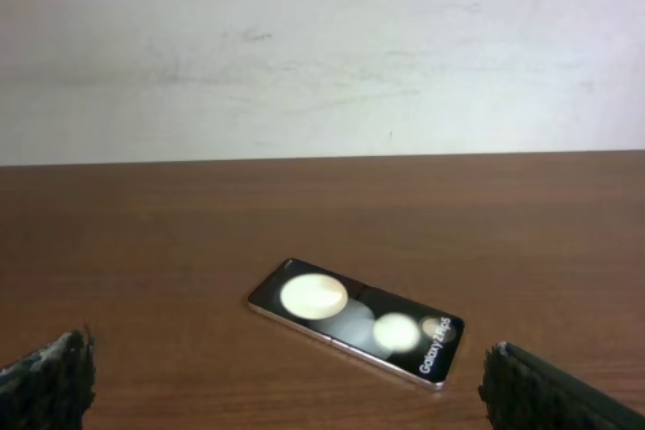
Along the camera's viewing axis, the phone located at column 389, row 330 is 32.2 cm out.
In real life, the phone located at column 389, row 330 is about 16.7 cm long.
